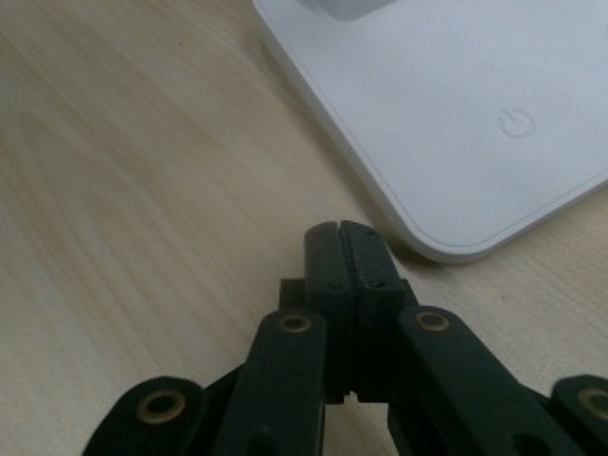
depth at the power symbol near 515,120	12 cm
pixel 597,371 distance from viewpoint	11 cm
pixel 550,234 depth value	12 cm
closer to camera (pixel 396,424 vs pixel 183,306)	pixel 396,424
